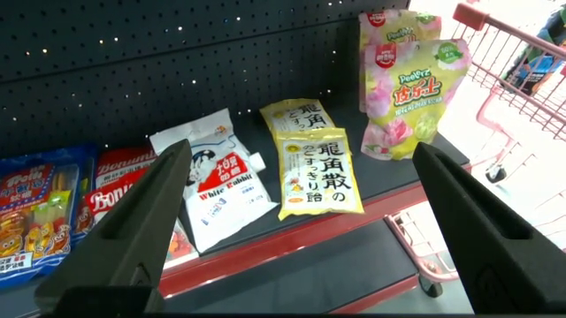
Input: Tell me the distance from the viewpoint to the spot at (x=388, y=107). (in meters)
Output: 0.470
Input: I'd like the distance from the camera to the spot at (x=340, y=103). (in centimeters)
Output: 64.2
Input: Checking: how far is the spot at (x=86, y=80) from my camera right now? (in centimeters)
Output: 46.2
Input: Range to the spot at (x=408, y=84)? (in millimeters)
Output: 456
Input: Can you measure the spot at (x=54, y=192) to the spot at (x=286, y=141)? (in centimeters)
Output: 38.8
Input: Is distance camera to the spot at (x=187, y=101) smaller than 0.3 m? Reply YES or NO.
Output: NO.
